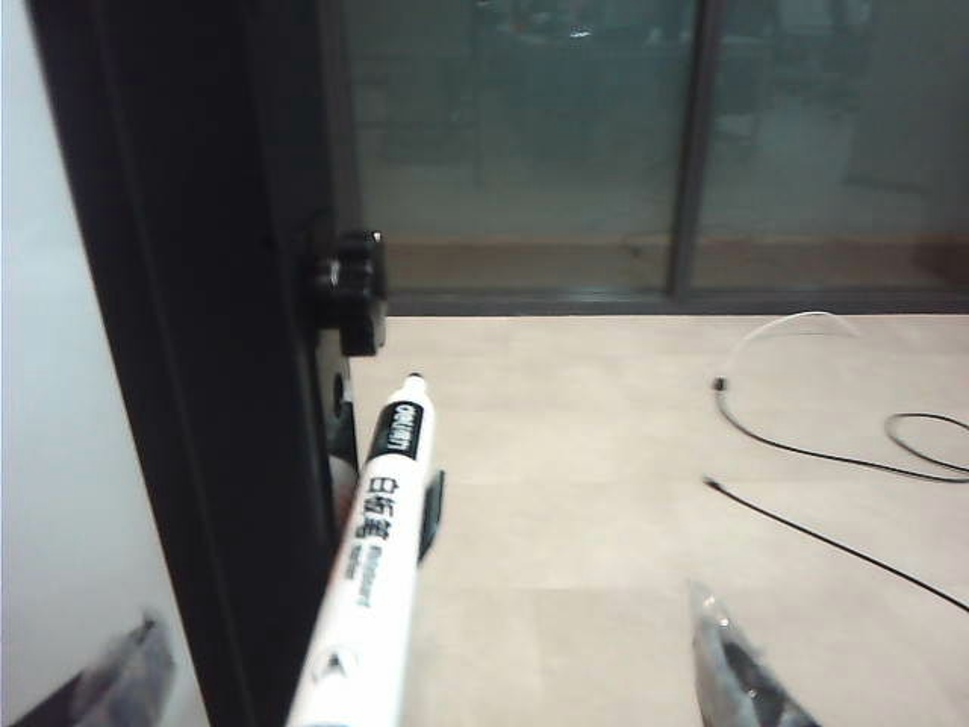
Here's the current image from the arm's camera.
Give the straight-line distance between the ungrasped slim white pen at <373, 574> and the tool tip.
25 mm

